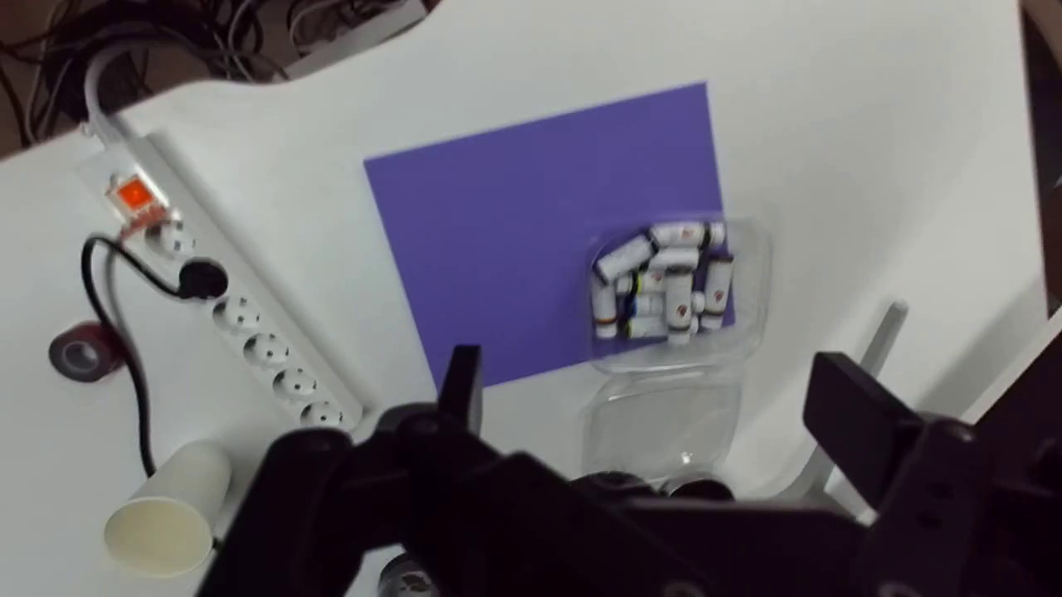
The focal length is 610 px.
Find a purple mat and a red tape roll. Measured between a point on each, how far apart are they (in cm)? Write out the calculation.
Purple mat: pixel (497, 242), depth ≈ 58.7 cm
Red tape roll: pixel (82, 351), depth ≈ 55.0 cm
Difference in the image plane ≈ 38.6 cm
Depth difference = 58.7 − 55.0 = 3.7 cm
Total distance = √(difference in the image plane² + depth difference²) = √(38.6² + 3.7²) = 38.8 cm
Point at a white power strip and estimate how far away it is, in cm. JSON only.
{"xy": [249, 306], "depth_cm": 55.1}
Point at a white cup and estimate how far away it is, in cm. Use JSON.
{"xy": [162, 523], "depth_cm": 54.2}
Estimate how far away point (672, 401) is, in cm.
67.8
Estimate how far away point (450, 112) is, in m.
0.542
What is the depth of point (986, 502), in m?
0.091
